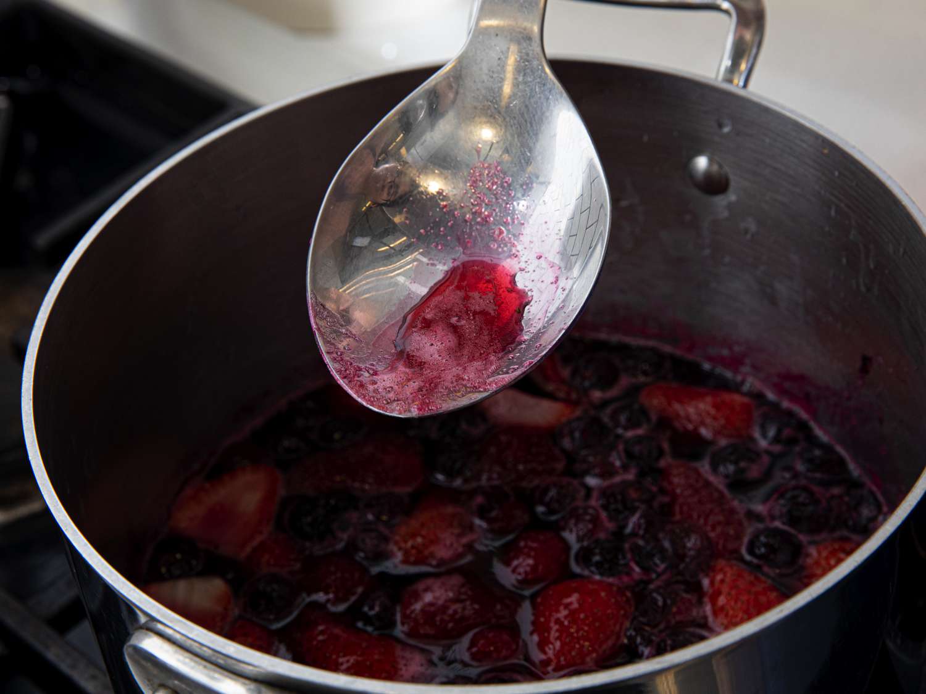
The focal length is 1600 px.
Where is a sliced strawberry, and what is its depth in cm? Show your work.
Location: (353, 649)
Edge pixels: (286, 630), (427, 673)
Size in pixels = √((427 − 286)² + (673 − 630)²) = 147 px
Actual size ≈ 3.8 cm
Depth = focal length × actual size ÷ size in pixels = 1600 × 3.8 ÷ 147 = 41.4 cm
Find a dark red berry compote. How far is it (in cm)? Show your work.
Location: (515, 518)
Edge pixels: (148, 562), (870, 485)
Size in pixels = √((870 − 148)² + (562 − 485)²) = 726 px
Actual size ≈ 20.1 cm
Depth = focal length × actual size ÷ size in pixels = 1600 × 20.1 ÷ 726 = 44.3 cm
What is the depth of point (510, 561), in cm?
42.9
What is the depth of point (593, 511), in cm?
44.3
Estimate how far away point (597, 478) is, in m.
0.455
